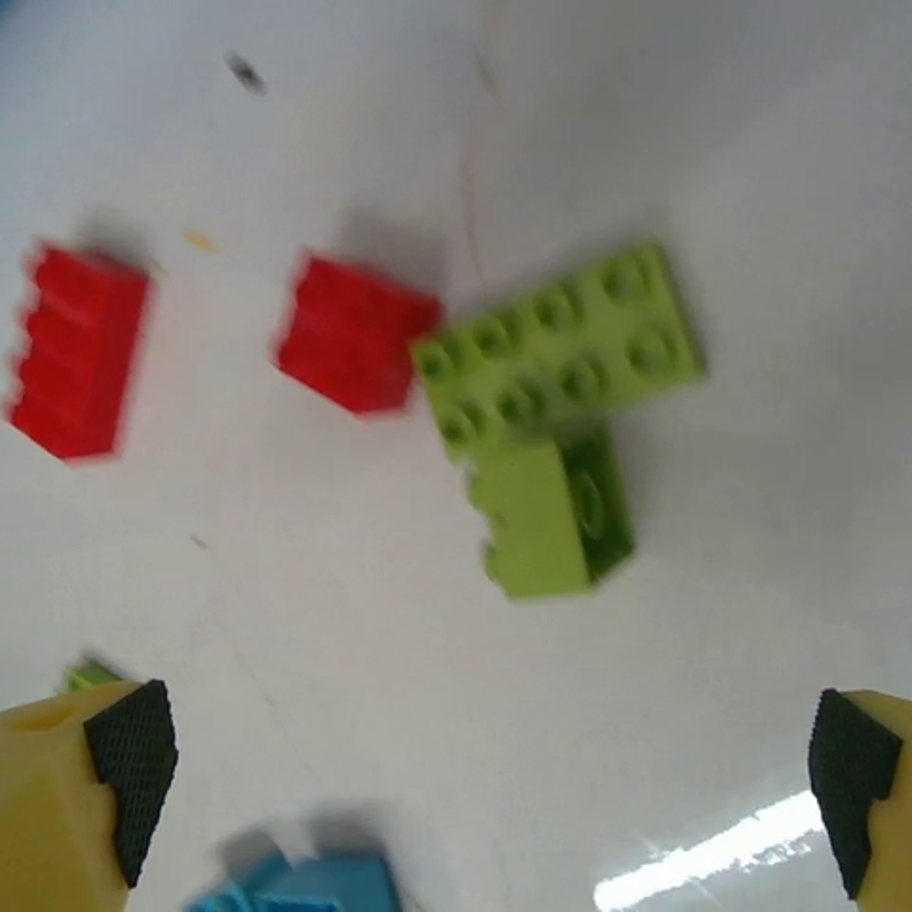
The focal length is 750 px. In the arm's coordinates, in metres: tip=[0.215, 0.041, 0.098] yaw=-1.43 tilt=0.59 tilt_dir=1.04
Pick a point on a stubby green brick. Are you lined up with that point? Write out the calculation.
Stubby green brick: at (546, 513)
Going straight down, the gripper lands at: (667, 565)
Offset right in the picture ≈ -0.017 m
Offset up in the picture ≈ 0.016 m
Picture right, in the arm's axes = (cos(yaw), sin(yaw)) = (cos(-1.43), sin(-1.43)) = (0.140, -0.990)
Picture up, in the arm's axes = (-sin(yaw), cos(yaw)) = (0.990, 0.140)
Move = offset right × picture right + offset up × picture up = -0.017 × (0.140, -0.990) + 0.016 × (0.990, 0.140) = (0.013, 0.019) m
Target = tip + move = (0.215, 0.041) + (0.013, 0.019) = (0.228, 0.060) m
Length of the move = √(0.013² + 0.019²) = 0.023 m
Lined up (within 0.02 m)? 0.023 ≥ 0.02, so no
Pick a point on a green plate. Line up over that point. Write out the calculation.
Green plate: at (563, 354)
Going straight down, the gripper lands at: (667, 565)
Offset right in the picture ≈ -0.022 m
Offset up in the picture ≈ 0.047 m
Picture right, in the arm's axes = (cos(yaw), sin(yaw)) = (cos(-1.43), sin(-1.43)) = (0.140, -0.990)
Picture up, in the arm's axes = (-sin(yaw), cos(yaw)) = (0.990, 0.140)
Move = offset right × picture right + offset up × picture up = -0.022 × (0.140, -0.990) + 0.047 × (0.990, 0.140) = (0.043, 0.028) m
Target = tip + move = (0.215, 0.041) + (0.043, 0.028) = (0.258, 0.069) m
Length of the move = √(0.043² + 0.028²) = 0.051 m
Lined up already (within 0.02 m)? 0.051 ≥ 0.02, so no
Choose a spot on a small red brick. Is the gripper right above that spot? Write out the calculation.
Small red brick: at (354, 337)
Going straight down, the gripper lands at: (667, 565)
Offset right in the picture ≈ -0.071 m
Offset up in the picture ≈ 0.053 m
Picture right, in the arm's axes = (cos(yaw), sin(yaw)) = (cos(-1.43), sin(-1.43)) = (0.140, -0.990)
Picture up, in the arm's axes = (-sin(yaw), cos(yaw)) = (0.990, 0.140)
Move = offset right × picture right + offset up × picture up = -0.071 × (0.140, -0.990) + 0.053 × (0.990, 0.140) = (0.043, 0.078) m
Target = tip + move = (0.215, 0.041) + (0.043, 0.078) = (0.258, 0.119) m
Length of the move = √(0.043² + 0.078²) = 0.089 m
Lined up (within 0.02 m)? 0.089 ≥ 0.02, so no
